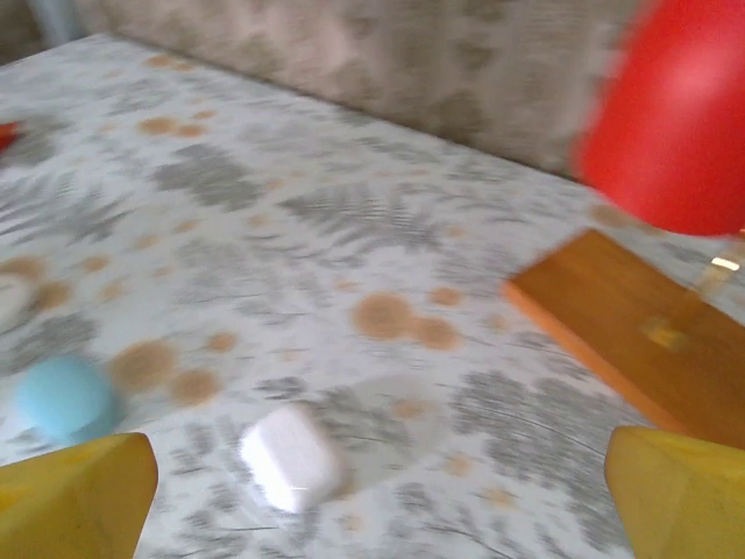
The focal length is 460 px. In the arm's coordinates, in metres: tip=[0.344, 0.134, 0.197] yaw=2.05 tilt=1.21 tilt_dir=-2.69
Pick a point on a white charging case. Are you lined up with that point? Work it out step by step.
White charging case: at (298, 466)
Where the gripper would land if it went straight down: below the image
Error right in the image ≈ -0.033 m
Error up in the image ≈ 0.061 m
Image right, in the arm's axes = (cos(yaw), sin(yaw)) = (cos(2.05), sin(2.05)) = (-0.461, 0.887)
Image up, in the arm's axes = (-sin(yaw), cos(yaw)) = (-0.887, -0.461)
Move = error right × image right + error up × image up = -0.033 × (-0.461, 0.887) + 0.061 × (-0.887, -0.461) = (-0.039, -0.057) m
Goal = tip + move = (0.344, 0.134) + (-0.039, -0.057) = (0.305, 0.077) m
Length of the move = √((-0.039)² + (-0.057)²) = 0.069 m
Lined up (within 0.02 m)? 0.069 ≥ 0.02, so no
